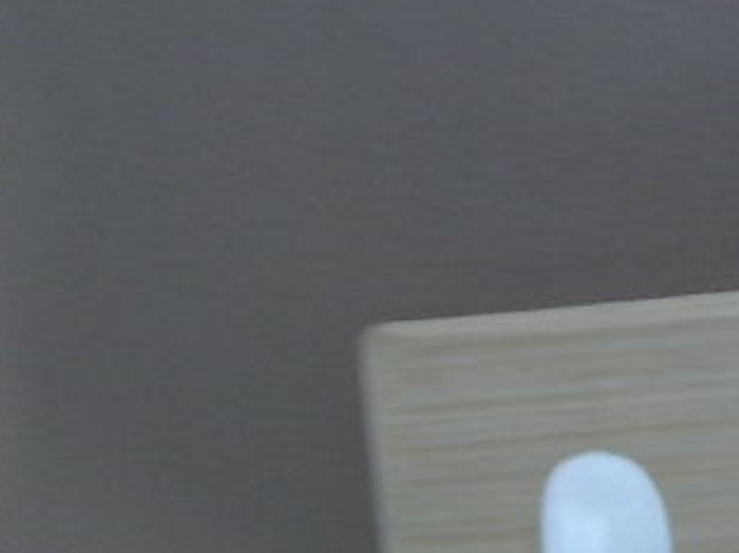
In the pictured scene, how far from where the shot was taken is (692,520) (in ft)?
0.565

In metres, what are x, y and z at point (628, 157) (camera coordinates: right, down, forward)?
(0.046, -0.021, 0.190)

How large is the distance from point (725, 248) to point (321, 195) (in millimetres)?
73

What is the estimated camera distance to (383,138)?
20.0 cm

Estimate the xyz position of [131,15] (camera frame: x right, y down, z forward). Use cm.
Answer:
(-4.3, -4.8, 21.0)

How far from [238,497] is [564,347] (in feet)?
0.222

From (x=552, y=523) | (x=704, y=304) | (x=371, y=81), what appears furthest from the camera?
(x=371, y=81)

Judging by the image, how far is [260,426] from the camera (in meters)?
0.204

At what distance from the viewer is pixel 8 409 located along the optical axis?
0.703ft

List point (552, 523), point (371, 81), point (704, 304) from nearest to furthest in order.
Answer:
point (552, 523)
point (704, 304)
point (371, 81)

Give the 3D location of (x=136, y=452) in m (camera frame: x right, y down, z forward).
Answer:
(-0.042, 0.032, 0.209)

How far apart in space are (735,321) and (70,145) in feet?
0.408

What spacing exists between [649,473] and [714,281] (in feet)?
0.120

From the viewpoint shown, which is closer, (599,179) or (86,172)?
(599,179)

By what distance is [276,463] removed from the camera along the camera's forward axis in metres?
0.203

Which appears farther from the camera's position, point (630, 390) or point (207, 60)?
point (207, 60)

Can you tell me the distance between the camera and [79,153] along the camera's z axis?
0.694 feet

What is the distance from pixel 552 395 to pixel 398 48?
2.71 inches

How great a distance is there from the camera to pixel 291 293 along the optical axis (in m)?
0.203

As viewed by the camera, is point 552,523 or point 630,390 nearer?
point 552,523

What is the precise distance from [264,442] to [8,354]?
2.01 inches

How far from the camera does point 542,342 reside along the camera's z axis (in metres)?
0.178

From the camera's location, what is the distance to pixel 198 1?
0.679ft
